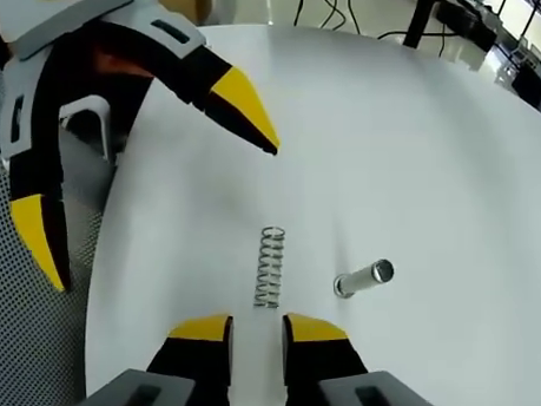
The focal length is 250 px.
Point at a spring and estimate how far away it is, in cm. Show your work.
Position in the image: (269, 266)
Endpoints: (266, 307), (273, 227)
Size in pixels = √((273 - 266)² + (307 - 227)²) = 80 px
True size ≈ 5.4 cm
Distance = focal length · true size / size in pixels = 250 · 5.4 / 80 = 16.9 cm
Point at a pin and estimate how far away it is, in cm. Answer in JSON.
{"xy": [368, 279], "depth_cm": 10.5}
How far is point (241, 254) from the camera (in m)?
0.163
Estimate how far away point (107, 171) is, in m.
0.196
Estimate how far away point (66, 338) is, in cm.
14.0
